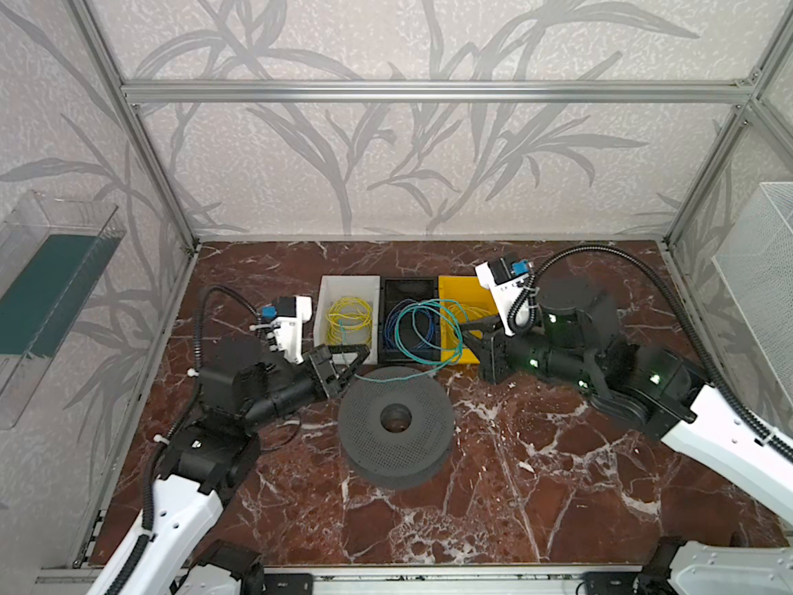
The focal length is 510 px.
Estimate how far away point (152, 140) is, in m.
1.048
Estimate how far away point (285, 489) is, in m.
0.864
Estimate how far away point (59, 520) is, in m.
0.827
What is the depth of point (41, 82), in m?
0.790
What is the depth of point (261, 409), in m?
0.599
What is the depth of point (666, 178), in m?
1.157
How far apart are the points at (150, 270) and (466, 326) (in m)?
0.791
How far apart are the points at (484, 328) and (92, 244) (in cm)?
55.9
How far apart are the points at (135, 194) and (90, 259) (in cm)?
40.2
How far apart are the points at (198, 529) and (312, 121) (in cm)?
78.8
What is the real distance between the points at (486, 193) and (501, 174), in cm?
6.1
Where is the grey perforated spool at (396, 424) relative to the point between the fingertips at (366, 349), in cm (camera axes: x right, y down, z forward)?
3.7, 16.5, 21.2
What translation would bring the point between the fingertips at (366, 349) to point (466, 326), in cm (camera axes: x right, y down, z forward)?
13.5, -3.7, -5.2
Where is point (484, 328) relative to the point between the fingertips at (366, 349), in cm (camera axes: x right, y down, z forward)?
15.3, -3.9, -9.5
